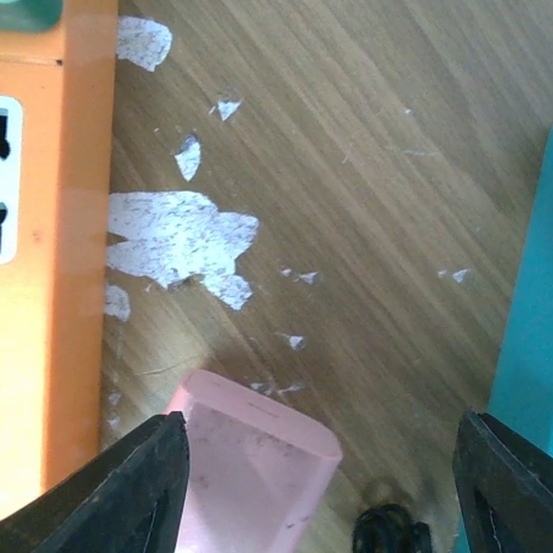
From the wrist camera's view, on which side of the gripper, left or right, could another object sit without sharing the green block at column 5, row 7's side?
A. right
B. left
A.
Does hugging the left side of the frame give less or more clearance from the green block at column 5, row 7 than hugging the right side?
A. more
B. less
B.
